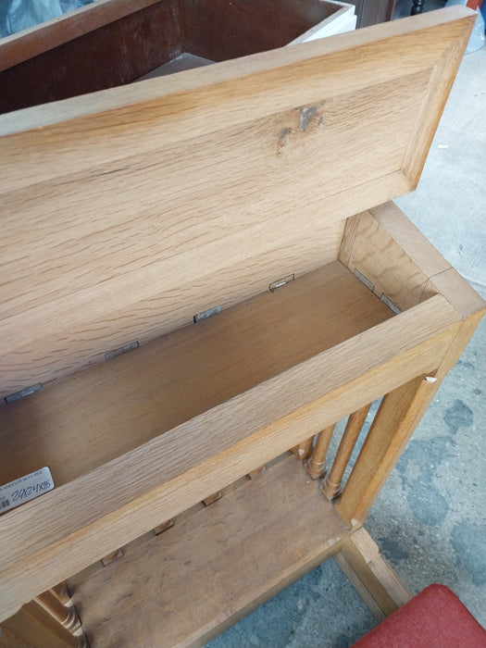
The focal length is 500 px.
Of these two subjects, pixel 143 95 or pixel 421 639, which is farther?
pixel 421 639

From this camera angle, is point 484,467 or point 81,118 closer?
point 81,118

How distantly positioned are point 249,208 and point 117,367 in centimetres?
28

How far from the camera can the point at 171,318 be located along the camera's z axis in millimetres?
665

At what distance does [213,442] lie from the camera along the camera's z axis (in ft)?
1.59

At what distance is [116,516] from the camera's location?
1.46ft

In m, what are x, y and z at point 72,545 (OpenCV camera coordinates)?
(-0.15, 0.20, 0.44)

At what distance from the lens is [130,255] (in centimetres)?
46

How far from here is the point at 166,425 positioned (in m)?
0.60

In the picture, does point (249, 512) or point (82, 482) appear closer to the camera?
point (82, 482)

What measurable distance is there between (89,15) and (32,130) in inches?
29.0

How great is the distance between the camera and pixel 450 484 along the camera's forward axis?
1.26 m

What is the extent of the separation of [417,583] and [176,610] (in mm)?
570

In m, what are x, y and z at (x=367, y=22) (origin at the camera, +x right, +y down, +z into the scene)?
(0.52, -1.27, 2.08)

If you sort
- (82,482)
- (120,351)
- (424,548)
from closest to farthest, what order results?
(82,482), (120,351), (424,548)

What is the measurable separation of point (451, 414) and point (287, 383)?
1.03 m

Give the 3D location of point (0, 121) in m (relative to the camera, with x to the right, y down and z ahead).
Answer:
(-0.16, -0.13, 0.33)

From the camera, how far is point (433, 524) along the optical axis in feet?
3.96

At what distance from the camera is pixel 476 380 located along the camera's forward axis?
1456 millimetres

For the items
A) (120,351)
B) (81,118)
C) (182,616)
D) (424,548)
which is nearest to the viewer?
(81,118)

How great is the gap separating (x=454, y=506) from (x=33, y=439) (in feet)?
3.48

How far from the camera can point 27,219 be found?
0.38 m

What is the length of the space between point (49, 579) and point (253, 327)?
385 millimetres
